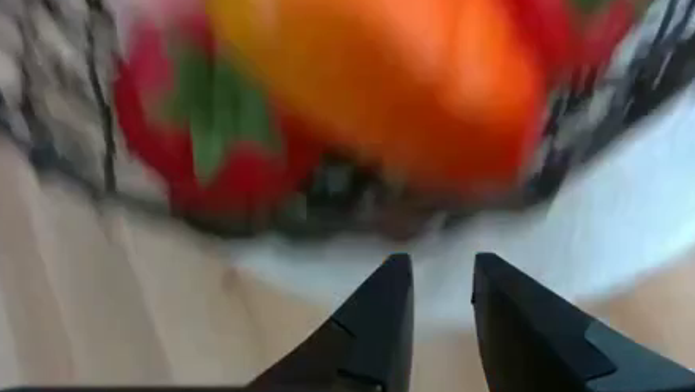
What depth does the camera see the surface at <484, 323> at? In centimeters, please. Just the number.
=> 9.3
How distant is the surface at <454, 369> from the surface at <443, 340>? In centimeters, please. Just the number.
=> 1.3
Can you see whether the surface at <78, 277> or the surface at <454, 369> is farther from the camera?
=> surface at <78, 277>
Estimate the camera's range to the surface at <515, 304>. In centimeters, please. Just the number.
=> 7.7
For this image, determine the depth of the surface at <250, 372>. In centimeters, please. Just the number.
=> 24.5
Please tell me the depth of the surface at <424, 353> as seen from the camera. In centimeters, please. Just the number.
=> 22.4
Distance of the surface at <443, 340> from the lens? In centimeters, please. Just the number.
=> 22.3
